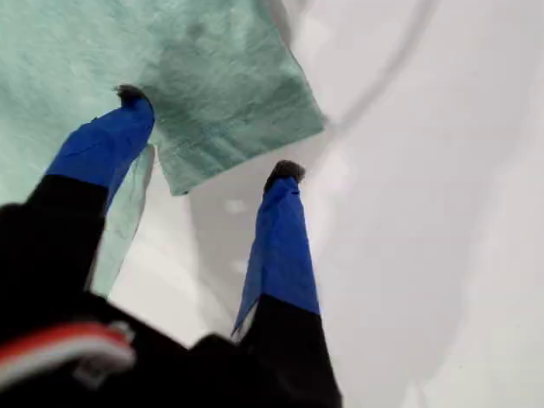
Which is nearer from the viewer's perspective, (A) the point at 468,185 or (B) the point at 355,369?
(A) the point at 468,185

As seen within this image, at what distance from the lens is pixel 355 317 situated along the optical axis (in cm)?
23.4

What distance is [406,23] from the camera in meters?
0.156

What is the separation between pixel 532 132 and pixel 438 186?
0.130 feet

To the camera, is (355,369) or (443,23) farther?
(355,369)

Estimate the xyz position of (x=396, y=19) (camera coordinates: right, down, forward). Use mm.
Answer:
(45, -67, 156)

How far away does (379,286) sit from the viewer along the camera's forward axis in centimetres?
22.0

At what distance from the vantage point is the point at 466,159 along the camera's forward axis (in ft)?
0.579

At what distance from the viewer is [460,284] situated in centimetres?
20.9

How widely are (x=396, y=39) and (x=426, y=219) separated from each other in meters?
0.081

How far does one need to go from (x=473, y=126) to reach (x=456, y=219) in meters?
0.044

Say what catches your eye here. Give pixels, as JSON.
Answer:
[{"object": "sleeve", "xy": [228, 99]}]

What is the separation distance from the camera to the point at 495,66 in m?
0.157

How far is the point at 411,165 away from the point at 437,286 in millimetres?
68

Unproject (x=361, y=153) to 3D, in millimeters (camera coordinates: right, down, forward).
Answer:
(39, -22, 185)

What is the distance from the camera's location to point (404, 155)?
0.595 ft

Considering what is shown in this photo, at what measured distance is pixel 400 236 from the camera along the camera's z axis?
0.663 ft
